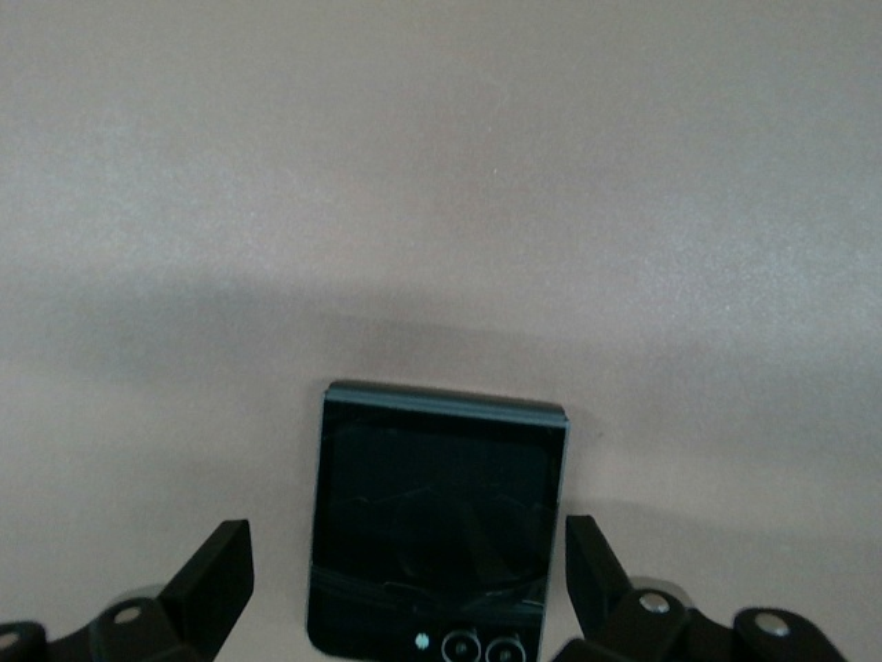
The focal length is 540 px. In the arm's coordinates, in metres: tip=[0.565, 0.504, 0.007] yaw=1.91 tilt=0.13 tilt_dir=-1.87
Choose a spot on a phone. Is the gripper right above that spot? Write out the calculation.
Phone: pixel (438, 531)
Going straight down, the gripper lands at: (409, 527)
Offset right in the image ~ 0.009 m
Offset up in the image ~ 0.002 m
Image right, in the arm's axes = (cos(yaw), sin(yaw)) = (cos(1.91), sin(1.91)) = (-0.333, 0.943)
Image up, in the arm's axes = (-sin(yaw), cos(yaw)) = (-0.943, -0.333)
Move = offset right * image right + offset up * image up = 0.009 * (-0.333, 0.943) + 0.002 * (-0.943, -0.333) = (-0.005, 0.008) m
New position = tip + move = (0.565, 0.504) + (-0.005, 0.008) = (0.560, 0.512) m
Distance to move = sqrt((-0.005)**2 + 0.008**2) = 0.009 m
Lined up (within 0.02 m)? 0.009 < 0.02, so yes
